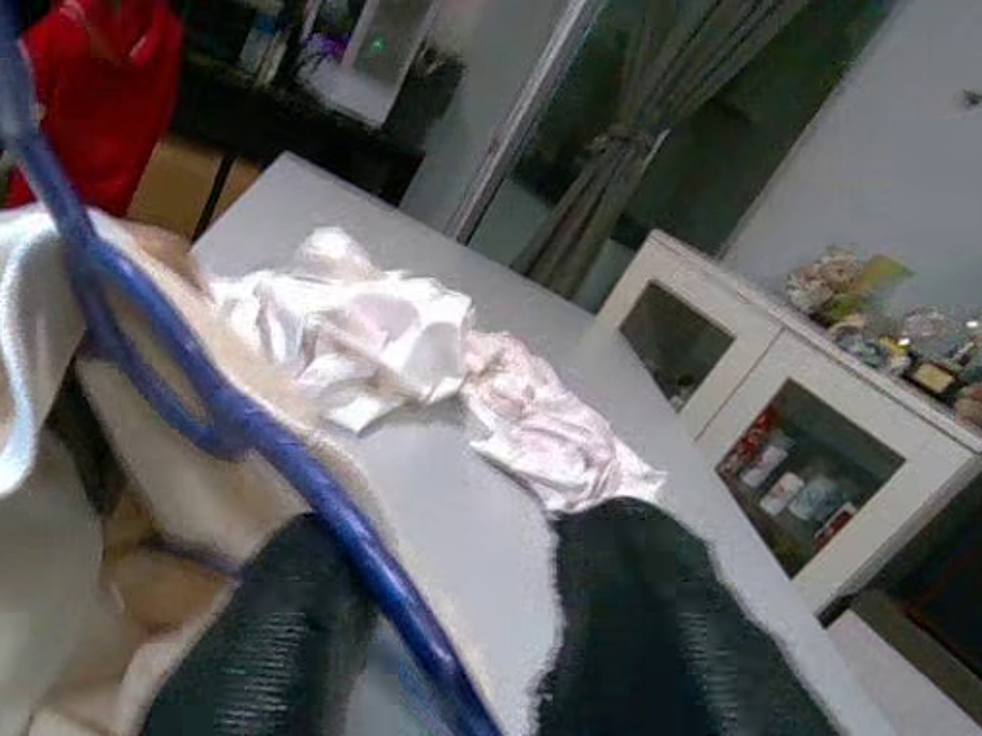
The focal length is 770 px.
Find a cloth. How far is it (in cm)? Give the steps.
Position in the image: (370, 341)
Endpoints: (244, 278), (655, 493)
Apparent span = sqrt((655 - 244)^2 + (493 - 278)^2) = 464 px
Actual span ≈ 44.3 cm
Depth = focal length * actual span / apparent span = 770 * 44.3 / 464 = 73.5 cm
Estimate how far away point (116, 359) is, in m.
0.123
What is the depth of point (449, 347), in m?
0.712
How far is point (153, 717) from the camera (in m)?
0.064
